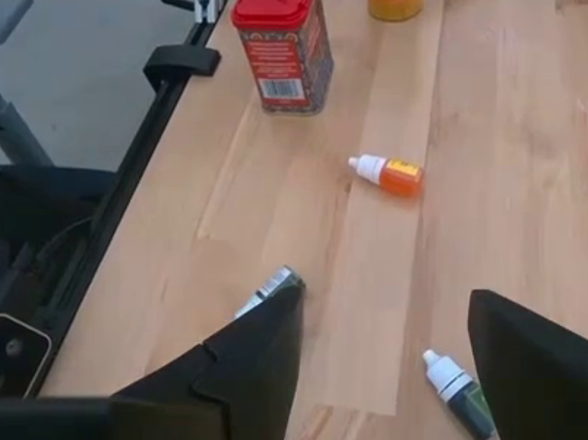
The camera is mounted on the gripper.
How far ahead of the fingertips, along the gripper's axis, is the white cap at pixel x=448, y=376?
Close to 94 mm.
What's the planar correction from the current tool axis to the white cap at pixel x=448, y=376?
The sideways and vertical offset from the gripper's axis to the white cap at pixel x=448, y=376 is 36 mm to the right and 95 mm down.
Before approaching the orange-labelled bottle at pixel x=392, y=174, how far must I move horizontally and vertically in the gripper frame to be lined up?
You'd move 14 mm to the right and 20 mm down.
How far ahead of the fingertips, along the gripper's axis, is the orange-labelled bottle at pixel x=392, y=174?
Close to 192 mm.
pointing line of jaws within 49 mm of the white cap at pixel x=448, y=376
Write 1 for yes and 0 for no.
0
